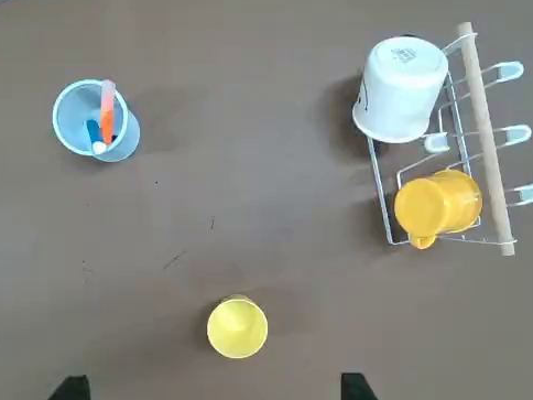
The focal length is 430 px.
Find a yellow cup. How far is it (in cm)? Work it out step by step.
Location: (236, 328)
Edges: (215, 350), (259, 306)
Size in pixels = √((259 - 215)² + (350 - 306)²) = 62 px
Actual size ≈ 8.4 cm
Distance from the camera = focal length · actual size / size in pixels = 430 · 8.4 / 62 = 58.3 cm
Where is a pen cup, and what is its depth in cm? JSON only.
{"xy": [94, 114], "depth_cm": 56.6}
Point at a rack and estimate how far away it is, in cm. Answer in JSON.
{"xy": [491, 148], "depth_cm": 44.3}
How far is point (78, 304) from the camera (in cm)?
61.5
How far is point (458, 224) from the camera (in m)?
0.475
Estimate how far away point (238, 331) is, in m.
0.605
